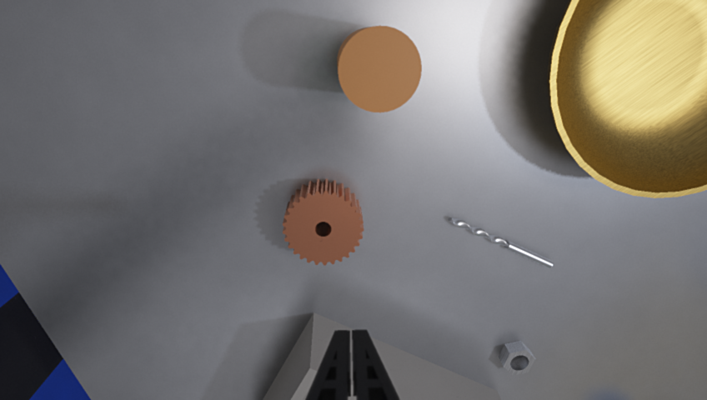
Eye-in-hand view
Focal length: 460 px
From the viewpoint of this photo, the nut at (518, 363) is 316 millimeters away.
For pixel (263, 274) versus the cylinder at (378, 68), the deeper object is pixel (263, 274).
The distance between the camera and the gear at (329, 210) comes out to 252 millimeters.
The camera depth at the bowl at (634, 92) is 255 millimeters.
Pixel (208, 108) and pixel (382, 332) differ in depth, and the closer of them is pixel (208, 108).
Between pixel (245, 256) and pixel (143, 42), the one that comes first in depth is pixel (143, 42).
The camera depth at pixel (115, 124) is 253 millimeters.
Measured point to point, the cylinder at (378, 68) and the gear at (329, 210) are 89 millimeters apart.
